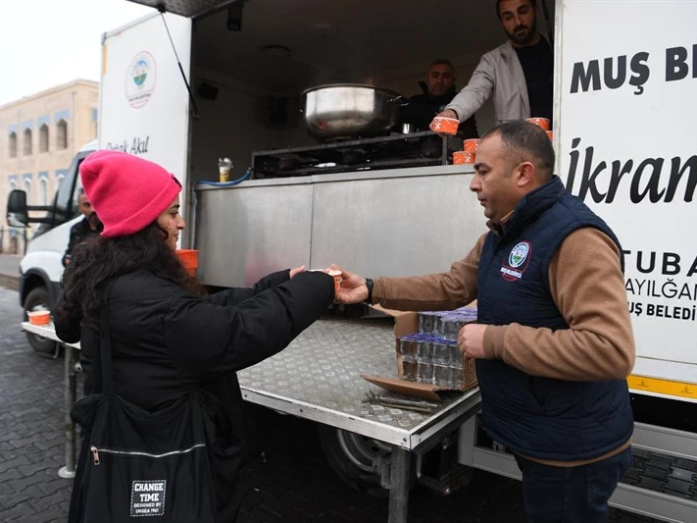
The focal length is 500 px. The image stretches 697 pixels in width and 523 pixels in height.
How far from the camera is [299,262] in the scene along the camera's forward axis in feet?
12.4

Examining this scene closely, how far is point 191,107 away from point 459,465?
3356 mm

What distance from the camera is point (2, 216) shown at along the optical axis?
110 ft

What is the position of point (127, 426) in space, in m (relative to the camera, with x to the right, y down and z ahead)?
(-0.64, 0.48, 1.47)

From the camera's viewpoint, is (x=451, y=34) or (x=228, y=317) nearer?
(x=228, y=317)

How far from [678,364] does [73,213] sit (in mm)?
6012

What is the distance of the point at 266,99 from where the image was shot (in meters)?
6.81

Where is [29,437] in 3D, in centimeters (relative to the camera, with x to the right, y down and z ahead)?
(-275, 152, 438)

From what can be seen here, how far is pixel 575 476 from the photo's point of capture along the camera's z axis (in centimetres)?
154

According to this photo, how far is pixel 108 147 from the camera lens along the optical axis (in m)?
4.95

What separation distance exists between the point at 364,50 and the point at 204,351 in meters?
4.97

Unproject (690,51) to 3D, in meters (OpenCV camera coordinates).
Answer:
(1.45, -0.89, 2.08)

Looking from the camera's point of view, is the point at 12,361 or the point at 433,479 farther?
the point at 12,361

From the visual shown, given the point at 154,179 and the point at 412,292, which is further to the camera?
the point at 412,292

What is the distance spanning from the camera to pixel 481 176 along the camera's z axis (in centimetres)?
171

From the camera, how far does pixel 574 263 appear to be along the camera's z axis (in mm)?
1402

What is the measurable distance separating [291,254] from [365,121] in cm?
113

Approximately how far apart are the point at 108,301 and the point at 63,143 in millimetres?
32089

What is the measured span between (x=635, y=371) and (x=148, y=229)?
6.92ft

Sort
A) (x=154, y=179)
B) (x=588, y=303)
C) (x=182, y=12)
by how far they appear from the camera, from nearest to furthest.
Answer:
(x=588, y=303) → (x=154, y=179) → (x=182, y=12)

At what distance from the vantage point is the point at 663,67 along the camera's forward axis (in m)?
2.14

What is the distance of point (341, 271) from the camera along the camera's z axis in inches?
86.0

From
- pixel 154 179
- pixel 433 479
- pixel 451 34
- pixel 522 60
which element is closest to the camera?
pixel 154 179
